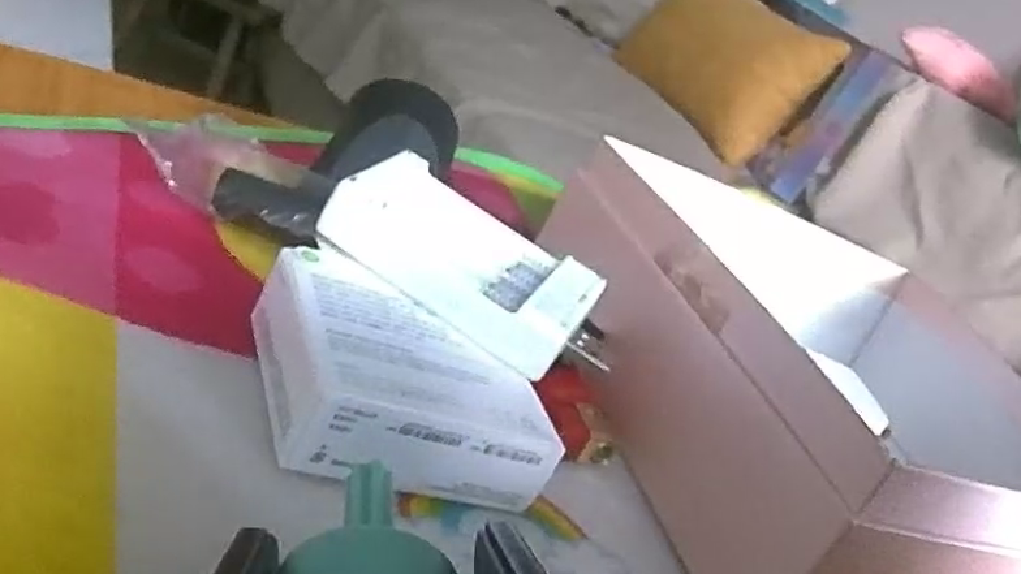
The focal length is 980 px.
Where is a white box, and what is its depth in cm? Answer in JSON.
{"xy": [363, 378], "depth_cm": 22.8}
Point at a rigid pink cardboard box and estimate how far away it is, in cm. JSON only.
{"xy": [826, 443], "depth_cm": 22.3}
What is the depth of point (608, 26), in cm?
193.8
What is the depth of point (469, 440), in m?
0.230
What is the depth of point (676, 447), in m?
0.277
